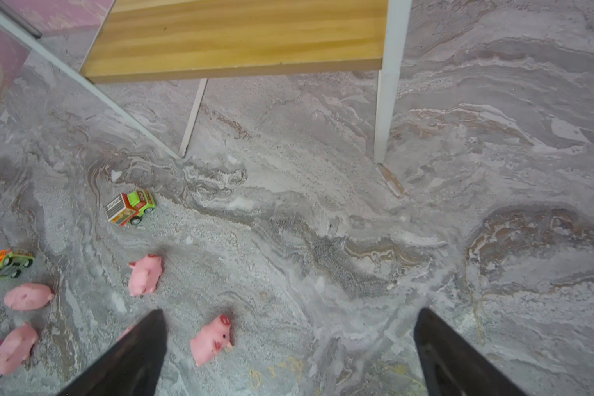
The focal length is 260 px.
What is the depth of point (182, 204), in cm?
36.8
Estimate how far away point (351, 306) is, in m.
0.28
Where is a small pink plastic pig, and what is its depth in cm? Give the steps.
Location: (212, 338)
Edges: (191, 351), (230, 329)
Size in the image = sqrt((230 - 191)^2 + (351 - 329)^2) = 45 px
Physical size: about 4.5 cm
Distance from the camera = focal length * physical size / size in the image = 260 * 4.5 / 45 = 26.0 cm
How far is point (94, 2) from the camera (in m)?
0.57
